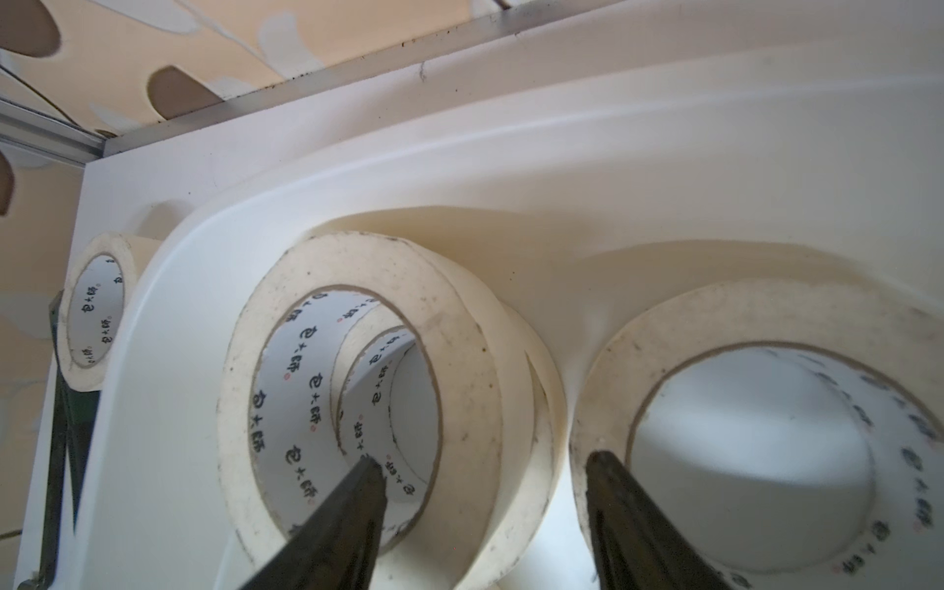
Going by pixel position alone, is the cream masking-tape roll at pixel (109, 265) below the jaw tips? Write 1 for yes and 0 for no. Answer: 0
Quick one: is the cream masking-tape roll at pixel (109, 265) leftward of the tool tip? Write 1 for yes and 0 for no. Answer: 1
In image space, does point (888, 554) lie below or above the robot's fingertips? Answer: below
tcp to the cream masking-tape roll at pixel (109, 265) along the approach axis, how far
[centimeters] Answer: 18.3 centimetres
